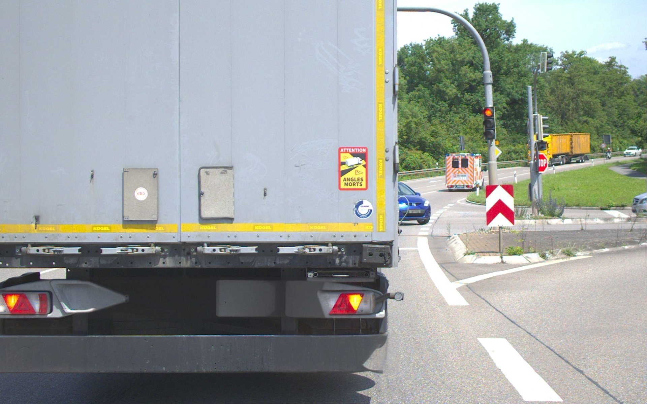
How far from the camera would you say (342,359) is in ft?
22.2

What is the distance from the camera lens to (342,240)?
6686 mm

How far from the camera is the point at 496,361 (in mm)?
9588

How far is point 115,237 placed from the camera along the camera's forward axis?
6702 mm

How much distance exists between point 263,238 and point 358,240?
552mm

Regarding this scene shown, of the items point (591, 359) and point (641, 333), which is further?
point (641, 333)

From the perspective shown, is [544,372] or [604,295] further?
[604,295]

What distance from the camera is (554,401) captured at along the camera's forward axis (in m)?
7.91

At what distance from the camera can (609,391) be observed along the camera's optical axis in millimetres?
8270

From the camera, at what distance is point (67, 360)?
683 centimetres

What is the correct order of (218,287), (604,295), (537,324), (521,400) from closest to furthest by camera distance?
(521,400) < (218,287) < (537,324) < (604,295)

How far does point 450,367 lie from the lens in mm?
9254

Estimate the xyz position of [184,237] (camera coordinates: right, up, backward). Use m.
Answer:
(-0.79, -0.23, -6.68)

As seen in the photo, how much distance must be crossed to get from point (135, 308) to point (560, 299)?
28.8 ft

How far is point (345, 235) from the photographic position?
21.9 ft

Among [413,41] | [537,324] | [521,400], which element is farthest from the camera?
[537,324]

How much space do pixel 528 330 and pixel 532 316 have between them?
4.08 feet

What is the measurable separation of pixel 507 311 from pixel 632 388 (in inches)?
192

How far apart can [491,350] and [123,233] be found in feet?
15.0

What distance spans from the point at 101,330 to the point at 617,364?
447cm

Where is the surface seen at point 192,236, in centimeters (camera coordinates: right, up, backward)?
(-74, -22, -667)

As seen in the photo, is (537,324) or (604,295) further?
(604,295)

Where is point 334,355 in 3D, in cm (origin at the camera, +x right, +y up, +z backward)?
(7, -92, -677)
